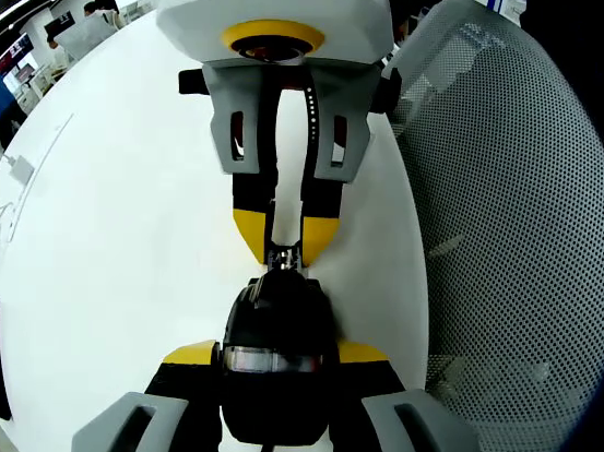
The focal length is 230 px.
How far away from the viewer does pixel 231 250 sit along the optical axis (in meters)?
0.17

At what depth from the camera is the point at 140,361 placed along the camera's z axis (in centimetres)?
12.7

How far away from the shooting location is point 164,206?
0.18 m

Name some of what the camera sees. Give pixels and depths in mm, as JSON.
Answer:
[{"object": "case", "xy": [276, 359], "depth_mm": 70}]

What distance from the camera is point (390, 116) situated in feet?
0.86

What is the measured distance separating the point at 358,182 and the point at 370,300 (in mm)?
101

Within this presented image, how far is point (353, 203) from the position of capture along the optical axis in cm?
19.1

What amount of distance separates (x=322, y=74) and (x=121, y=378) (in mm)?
255

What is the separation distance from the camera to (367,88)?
9.5 cm

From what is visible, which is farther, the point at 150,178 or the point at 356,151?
the point at 150,178

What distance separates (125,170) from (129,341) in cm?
17.8

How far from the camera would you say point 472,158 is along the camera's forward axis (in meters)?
0.16

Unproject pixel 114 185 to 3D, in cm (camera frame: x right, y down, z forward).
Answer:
(-20.2, -4.6, 18.9)

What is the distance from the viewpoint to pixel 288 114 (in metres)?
0.23

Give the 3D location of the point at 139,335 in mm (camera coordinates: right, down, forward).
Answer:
(-127, 87, 136)

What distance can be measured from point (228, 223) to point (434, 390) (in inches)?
8.78

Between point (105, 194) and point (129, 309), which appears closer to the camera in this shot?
point (129, 309)

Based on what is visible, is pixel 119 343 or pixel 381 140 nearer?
pixel 119 343
